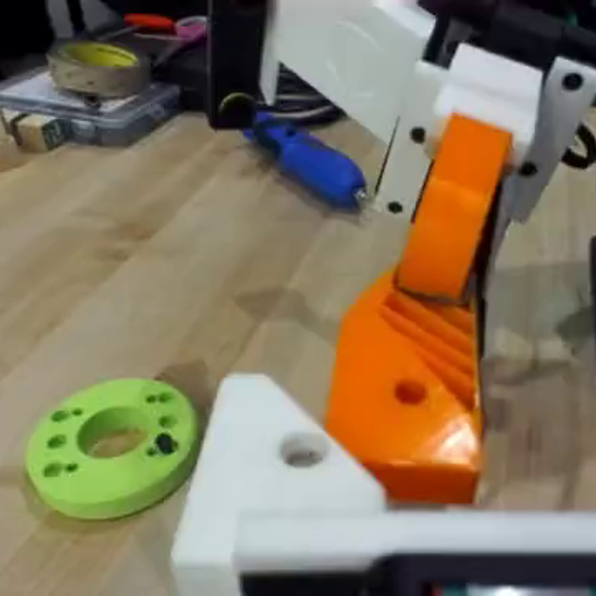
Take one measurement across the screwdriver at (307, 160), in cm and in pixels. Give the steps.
Actual span ≈ 4.4 cm
Endpoints: (294, 179), (321, 143)
Apparent span = √((321 - 294)² + (179 - 143)²) = 45 px
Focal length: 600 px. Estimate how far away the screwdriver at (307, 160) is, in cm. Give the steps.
Distance from the camera = focal length × actual span / apparent span = 600 × 4.4 / 45 = 58.7 cm
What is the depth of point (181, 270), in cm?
49.2
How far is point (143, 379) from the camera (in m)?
0.368
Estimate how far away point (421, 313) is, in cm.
16.9
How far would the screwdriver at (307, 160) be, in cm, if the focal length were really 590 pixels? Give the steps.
Distance from the camera = focal length × actual span / apparent span = 590 × 4.4 / 45 = 57.7 cm
